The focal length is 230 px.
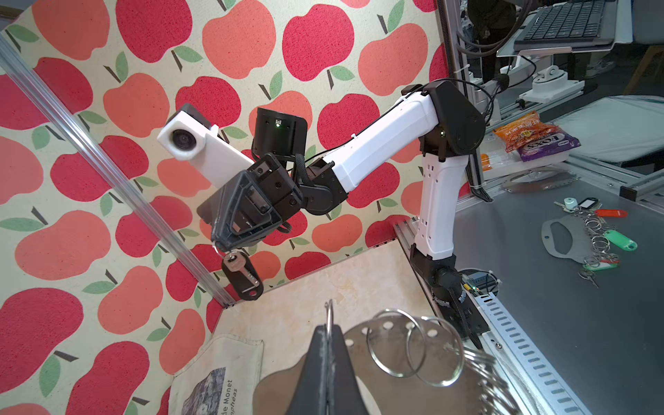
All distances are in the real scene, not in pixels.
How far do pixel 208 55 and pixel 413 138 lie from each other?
1.833 ft

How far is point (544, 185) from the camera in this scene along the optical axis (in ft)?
2.239

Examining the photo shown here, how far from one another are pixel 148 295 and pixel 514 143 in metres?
1.226

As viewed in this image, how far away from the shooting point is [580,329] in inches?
15.97

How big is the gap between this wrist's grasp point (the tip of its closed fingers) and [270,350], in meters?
0.673

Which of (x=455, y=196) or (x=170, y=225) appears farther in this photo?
(x=170, y=225)

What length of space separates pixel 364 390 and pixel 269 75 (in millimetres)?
705

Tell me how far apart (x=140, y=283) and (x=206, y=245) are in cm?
21.2

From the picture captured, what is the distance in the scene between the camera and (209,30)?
572 mm

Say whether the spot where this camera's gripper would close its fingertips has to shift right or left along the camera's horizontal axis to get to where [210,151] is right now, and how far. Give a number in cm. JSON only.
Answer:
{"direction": "left", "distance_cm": 11.9}

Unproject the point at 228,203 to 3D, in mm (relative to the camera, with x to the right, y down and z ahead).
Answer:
(-90, 0, 212)

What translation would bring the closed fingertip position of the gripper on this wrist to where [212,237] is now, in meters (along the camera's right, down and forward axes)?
(-0.090, -0.026, 0.091)

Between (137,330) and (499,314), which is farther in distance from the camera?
(137,330)

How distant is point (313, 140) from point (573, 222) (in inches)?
26.85

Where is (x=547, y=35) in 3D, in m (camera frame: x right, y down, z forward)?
(0.445, -0.316, 0.468)

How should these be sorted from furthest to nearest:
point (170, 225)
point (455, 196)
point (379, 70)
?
point (170, 225) > point (379, 70) > point (455, 196)

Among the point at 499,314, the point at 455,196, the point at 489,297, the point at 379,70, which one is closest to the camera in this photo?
the point at 455,196

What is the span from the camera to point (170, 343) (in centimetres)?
70.7

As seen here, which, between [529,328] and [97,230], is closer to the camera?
[529,328]

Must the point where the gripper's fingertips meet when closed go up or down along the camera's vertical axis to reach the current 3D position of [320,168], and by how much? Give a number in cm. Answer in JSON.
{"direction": "up", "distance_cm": 9.8}

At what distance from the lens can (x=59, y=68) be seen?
0.601 metres

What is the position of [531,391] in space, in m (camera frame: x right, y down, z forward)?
(0.331, 0.284, 0.374)

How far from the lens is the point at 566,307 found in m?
0.438

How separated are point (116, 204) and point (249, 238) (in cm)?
76.1

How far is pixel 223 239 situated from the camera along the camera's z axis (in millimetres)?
187

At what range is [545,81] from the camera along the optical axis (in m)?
1.000

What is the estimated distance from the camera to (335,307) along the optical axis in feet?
2.206
